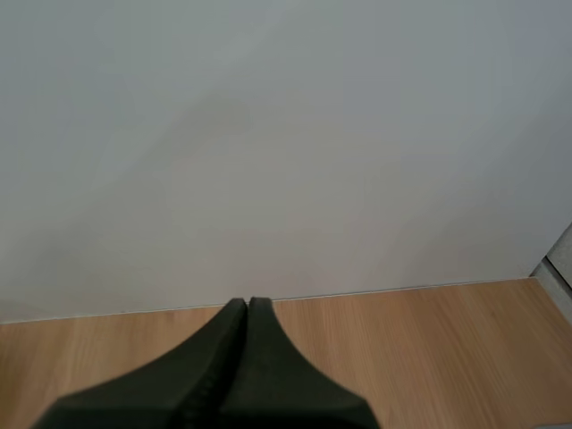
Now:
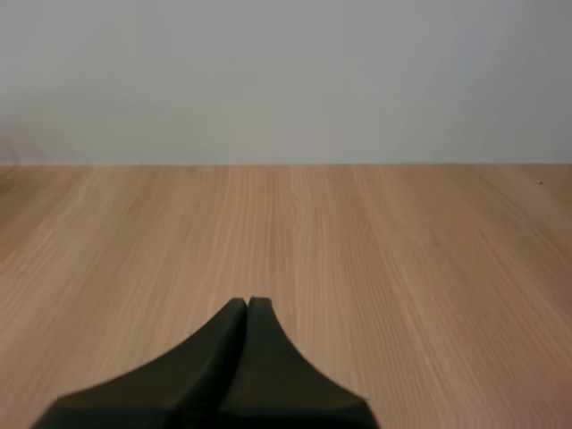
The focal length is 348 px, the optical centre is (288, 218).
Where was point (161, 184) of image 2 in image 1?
[143, 346]
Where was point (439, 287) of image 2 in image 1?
out of view
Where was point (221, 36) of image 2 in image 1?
[181, 233]
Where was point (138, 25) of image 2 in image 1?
[99, 234]
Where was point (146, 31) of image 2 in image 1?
[107, 237]
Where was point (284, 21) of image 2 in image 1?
[242, 219]
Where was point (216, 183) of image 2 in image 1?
hidden
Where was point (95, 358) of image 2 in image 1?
out of view
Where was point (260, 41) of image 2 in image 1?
[221, 233]
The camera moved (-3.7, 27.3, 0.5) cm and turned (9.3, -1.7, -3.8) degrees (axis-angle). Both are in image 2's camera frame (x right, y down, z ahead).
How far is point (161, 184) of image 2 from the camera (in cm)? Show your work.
In image 1: (143, 346)
Lens distortion: small
With the camera's turn undone = (143, 346) rotated by (-9.3, 1.7, 3.8) degrees = (134, 402)
Disparity in y = 402 - 184 = 218 px
Pixels from centre = 402 - 218 = 184 px
Depth = (focal length × move down - pixels from centre × move ahead) / disparity = (348 × 27.3 - 184 × 0.5) / 218 = (9500.4 - 92) / 218 = 9408.4 / 218 = 43.2 cm
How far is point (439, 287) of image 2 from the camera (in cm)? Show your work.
In image 1: out of view, so can't triangulate
Depth ≈ 29.4 cm
